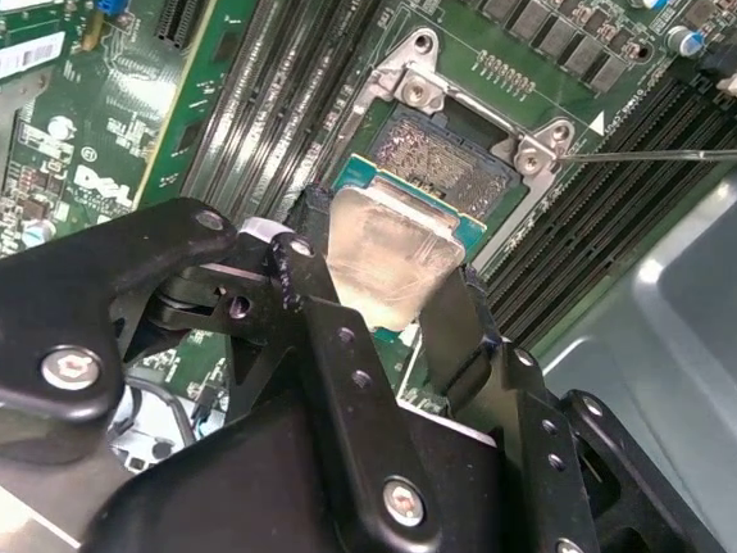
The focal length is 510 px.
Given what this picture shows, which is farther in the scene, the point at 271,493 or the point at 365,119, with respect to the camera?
the point at 365,119

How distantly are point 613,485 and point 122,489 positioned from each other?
0.09 m

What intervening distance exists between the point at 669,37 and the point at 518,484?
0.489 feet

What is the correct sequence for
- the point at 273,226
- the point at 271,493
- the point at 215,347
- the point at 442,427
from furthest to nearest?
1. the point at 215,347
2. the point at 273,226
3. the point at 442,427
4. the point at 271,493

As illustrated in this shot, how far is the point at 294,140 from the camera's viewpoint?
6.79 inches

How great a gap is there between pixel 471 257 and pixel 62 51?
0.488ft

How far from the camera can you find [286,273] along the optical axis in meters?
0.10

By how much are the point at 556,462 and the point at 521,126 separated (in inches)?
4.74

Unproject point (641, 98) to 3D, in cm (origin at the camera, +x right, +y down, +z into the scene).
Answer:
(9.0, -5.9, 17.0)

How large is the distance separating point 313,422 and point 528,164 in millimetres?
134

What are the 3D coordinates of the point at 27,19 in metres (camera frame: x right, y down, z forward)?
(-0.075, -0.057, 0.110)

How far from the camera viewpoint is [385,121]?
170 millimetres

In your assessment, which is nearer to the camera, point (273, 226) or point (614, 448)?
point (614, 448)

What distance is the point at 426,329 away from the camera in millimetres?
151

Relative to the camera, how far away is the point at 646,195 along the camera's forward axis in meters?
0.19

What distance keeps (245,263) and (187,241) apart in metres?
0.02

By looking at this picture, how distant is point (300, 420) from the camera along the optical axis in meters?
0.07

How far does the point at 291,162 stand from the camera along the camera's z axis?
0.580 feet

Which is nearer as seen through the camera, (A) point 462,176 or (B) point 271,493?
(B) point 271,493

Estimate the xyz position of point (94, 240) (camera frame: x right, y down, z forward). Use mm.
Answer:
(-45, -6, 81)

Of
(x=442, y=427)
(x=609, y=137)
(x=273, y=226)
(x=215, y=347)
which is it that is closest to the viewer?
(x=442, y=427)

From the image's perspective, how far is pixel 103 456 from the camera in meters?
0.06

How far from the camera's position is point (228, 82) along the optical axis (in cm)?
16.0
